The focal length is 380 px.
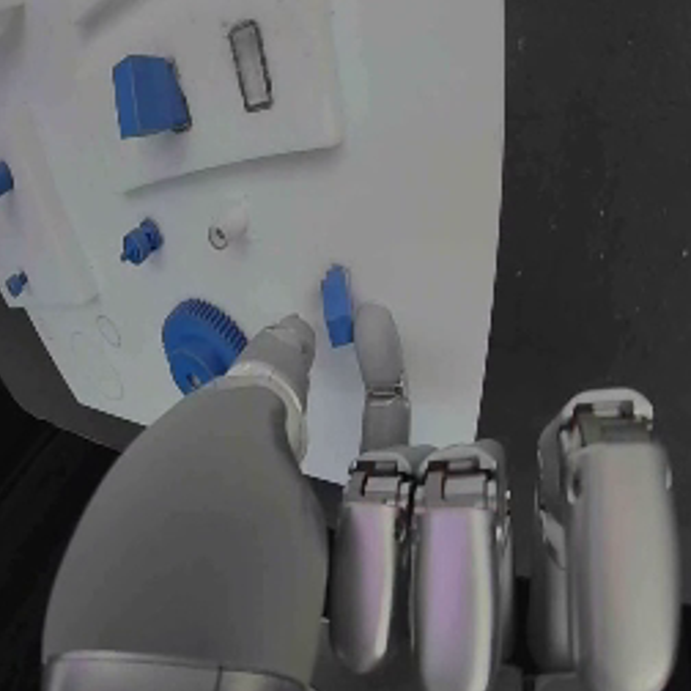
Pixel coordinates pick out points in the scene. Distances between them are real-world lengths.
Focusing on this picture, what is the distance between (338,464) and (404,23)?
0.178 meters

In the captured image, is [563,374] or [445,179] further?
[563,374]

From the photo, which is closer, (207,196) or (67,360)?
(207,196)

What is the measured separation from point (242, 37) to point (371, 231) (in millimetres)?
70

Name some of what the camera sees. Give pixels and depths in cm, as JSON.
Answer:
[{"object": "small blue peg", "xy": [338, 305], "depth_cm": 13.5}]

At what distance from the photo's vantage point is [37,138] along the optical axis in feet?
0.515

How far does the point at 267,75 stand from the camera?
0.356 feet

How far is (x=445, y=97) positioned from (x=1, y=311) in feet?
1.507

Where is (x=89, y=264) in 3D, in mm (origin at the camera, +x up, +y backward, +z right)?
(46, -200, -161)

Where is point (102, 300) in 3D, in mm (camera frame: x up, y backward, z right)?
(29, -215, -160)

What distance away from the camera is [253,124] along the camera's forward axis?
11.9 centimetres

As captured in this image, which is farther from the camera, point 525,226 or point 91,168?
point 91,168

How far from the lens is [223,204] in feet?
0.489

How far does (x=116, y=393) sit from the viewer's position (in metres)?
0.273

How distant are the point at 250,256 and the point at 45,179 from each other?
142 mm

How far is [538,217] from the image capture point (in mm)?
116

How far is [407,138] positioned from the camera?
114 mm

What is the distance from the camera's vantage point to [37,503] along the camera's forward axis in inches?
29.70
